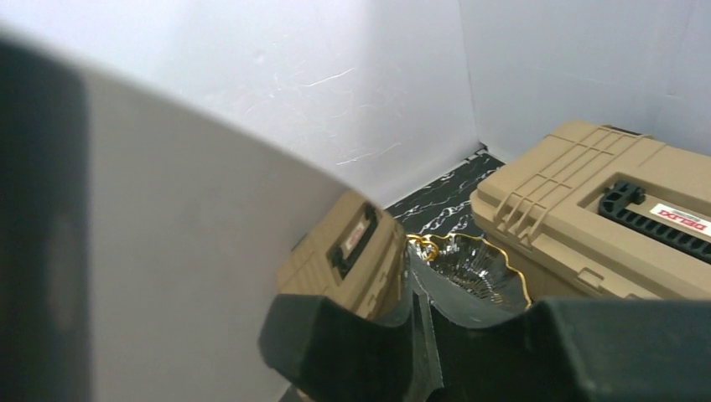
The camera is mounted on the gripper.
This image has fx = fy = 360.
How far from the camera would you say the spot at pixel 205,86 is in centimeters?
64.0 cm.

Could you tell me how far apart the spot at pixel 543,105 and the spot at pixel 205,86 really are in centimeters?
63.5 cm.

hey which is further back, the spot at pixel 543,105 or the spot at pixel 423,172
The spot at pixel 423,172.

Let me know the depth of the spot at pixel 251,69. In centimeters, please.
65.6 cm.

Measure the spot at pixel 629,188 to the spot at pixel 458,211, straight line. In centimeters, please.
37.9 cm.

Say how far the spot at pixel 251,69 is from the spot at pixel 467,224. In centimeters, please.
51.9 cm.

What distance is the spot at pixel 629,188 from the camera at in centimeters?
43.1 cm.

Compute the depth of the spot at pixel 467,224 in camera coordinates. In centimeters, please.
75.8 cm.

